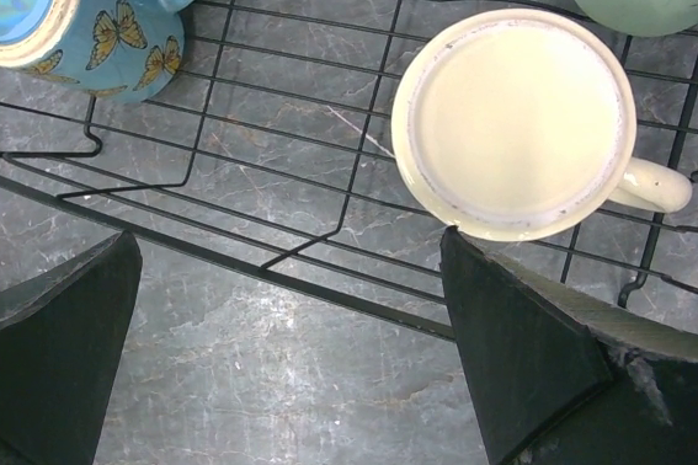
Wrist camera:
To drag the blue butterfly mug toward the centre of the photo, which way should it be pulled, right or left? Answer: right
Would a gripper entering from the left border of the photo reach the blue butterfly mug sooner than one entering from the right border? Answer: yes
